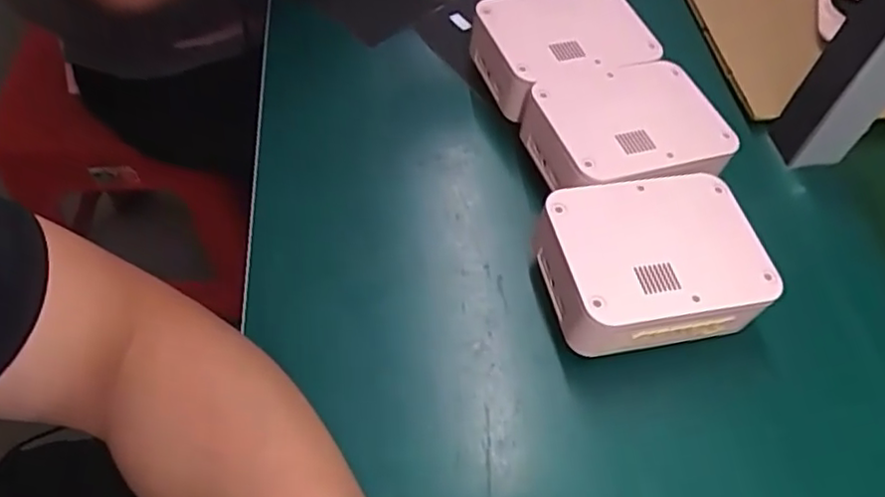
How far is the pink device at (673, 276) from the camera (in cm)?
40.3
